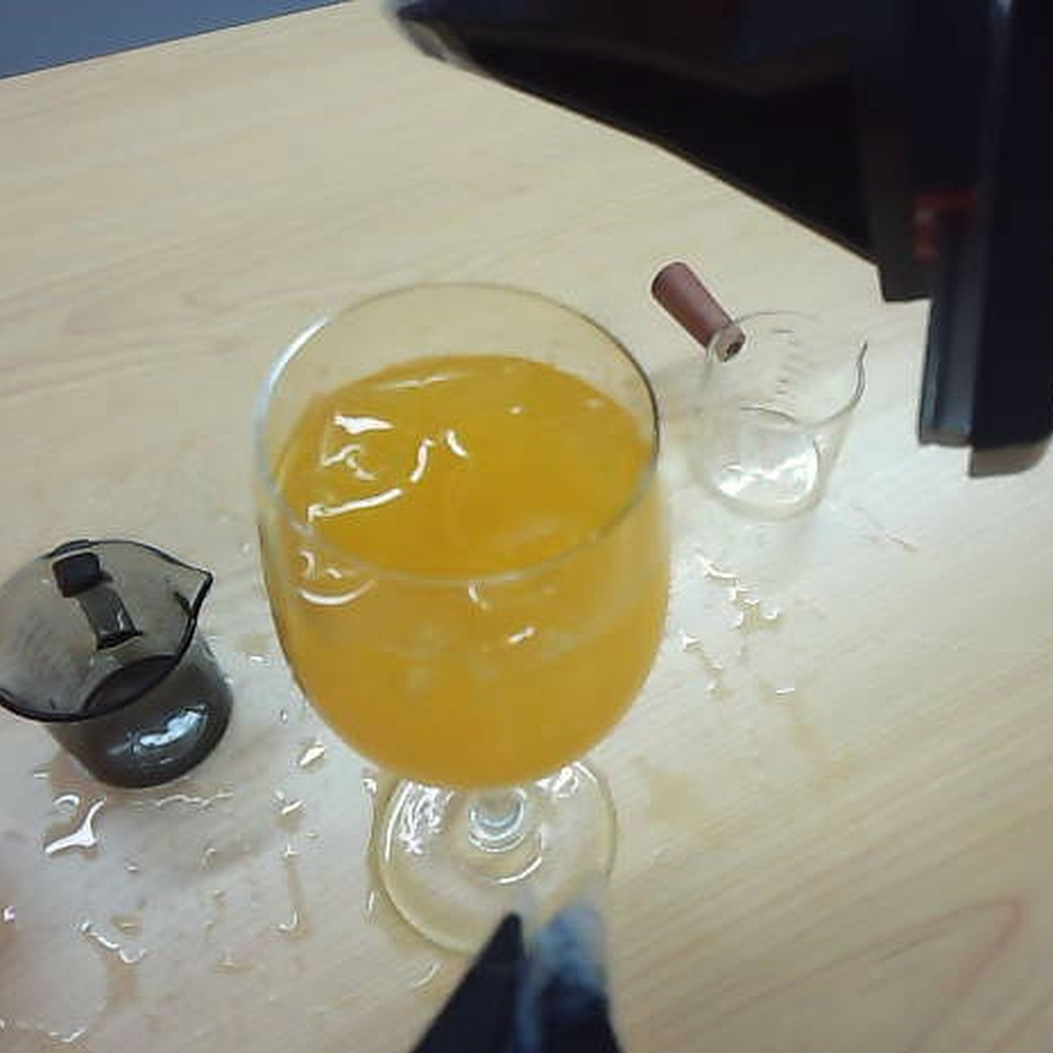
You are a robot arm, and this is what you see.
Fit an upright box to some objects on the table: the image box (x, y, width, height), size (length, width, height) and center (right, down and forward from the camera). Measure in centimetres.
- wine glass: [256, 283, 412, 666]; [7.0, 6.9, 19.4]; [-0.9, 4.4, 24.9] cm

